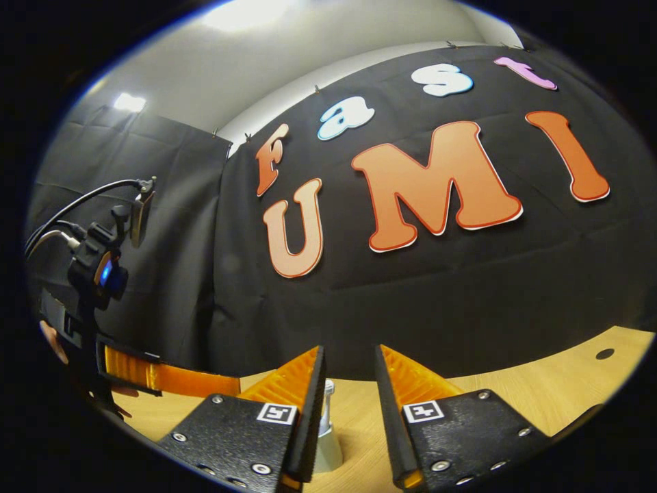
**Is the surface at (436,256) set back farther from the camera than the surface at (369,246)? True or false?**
false

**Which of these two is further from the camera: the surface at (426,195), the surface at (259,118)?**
the surface at (259,118)

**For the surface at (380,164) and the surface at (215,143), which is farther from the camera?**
the surface at (215,143)

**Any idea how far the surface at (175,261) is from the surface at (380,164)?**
38 in

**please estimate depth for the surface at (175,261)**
34 in

